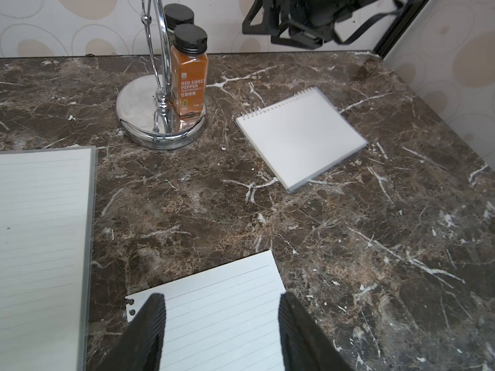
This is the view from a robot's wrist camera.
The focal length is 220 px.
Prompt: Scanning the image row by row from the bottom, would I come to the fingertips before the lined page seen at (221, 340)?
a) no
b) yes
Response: a

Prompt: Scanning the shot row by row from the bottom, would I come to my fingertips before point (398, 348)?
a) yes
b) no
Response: b

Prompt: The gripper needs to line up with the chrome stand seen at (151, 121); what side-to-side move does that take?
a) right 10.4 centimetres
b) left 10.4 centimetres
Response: b

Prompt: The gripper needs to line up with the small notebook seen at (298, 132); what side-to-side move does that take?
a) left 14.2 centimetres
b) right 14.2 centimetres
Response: b

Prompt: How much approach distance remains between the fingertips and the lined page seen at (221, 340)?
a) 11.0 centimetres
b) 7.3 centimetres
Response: b

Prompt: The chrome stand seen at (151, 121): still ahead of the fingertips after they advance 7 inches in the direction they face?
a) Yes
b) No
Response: a

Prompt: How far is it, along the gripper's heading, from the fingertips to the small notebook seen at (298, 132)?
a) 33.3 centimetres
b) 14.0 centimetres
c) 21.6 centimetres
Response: a

